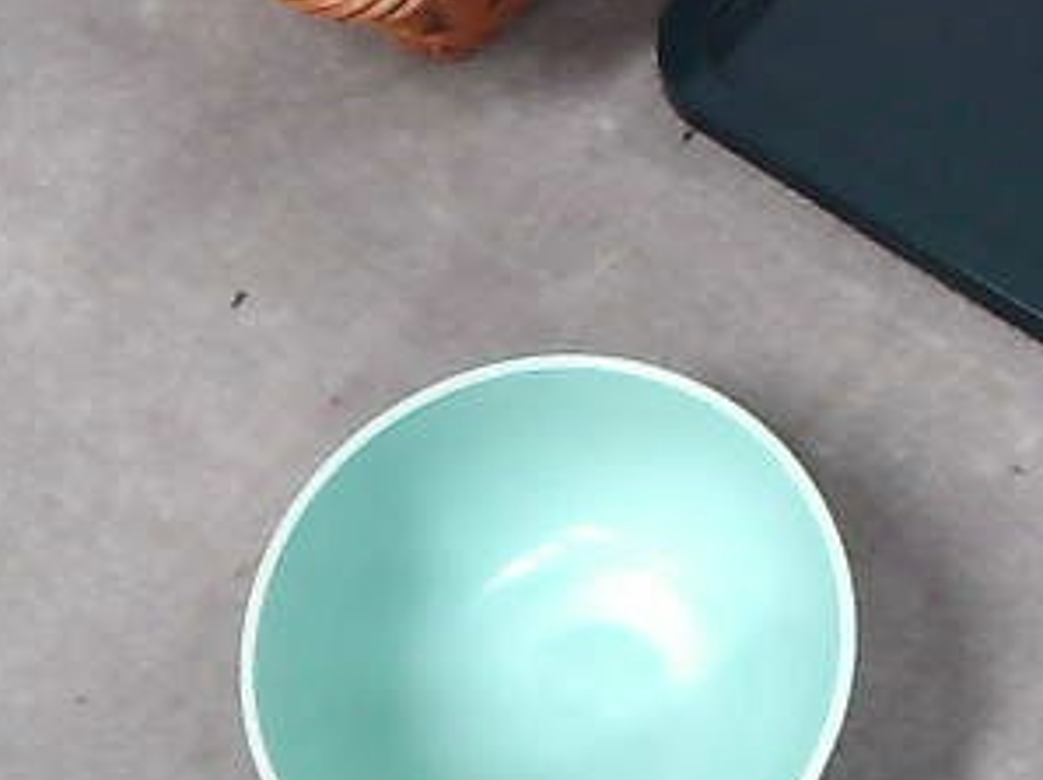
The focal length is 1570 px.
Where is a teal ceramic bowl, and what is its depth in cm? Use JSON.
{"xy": [547, 641], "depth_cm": 36.1}
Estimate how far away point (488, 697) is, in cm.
35.9
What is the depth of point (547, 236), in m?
0.40
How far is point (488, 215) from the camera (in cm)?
40.4
